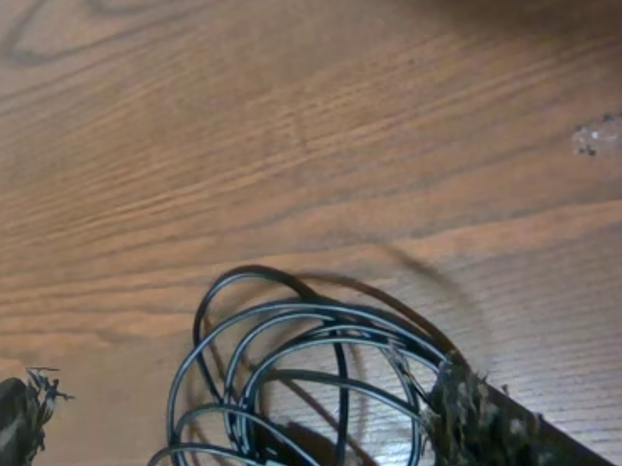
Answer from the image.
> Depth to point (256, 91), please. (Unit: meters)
0.330 m
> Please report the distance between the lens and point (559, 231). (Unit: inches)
11.1 in
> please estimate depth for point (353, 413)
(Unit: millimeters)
309 mm
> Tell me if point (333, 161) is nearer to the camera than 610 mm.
yes
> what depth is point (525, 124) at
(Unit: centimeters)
28.6 cm
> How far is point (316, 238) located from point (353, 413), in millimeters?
99 mm
